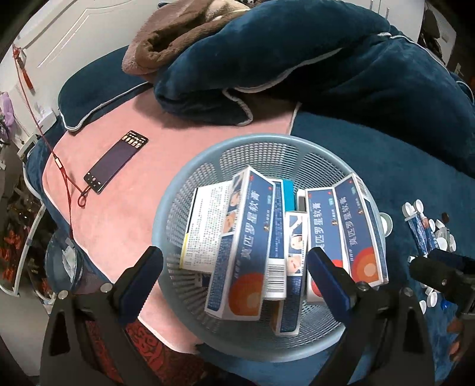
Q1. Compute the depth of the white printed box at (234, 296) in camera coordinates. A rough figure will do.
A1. 12 centimeters

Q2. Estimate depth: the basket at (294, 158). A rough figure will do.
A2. 25 centimeters

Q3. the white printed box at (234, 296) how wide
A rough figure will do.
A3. 4 centimeters

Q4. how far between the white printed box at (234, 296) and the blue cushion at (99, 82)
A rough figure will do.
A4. 68 centimeters

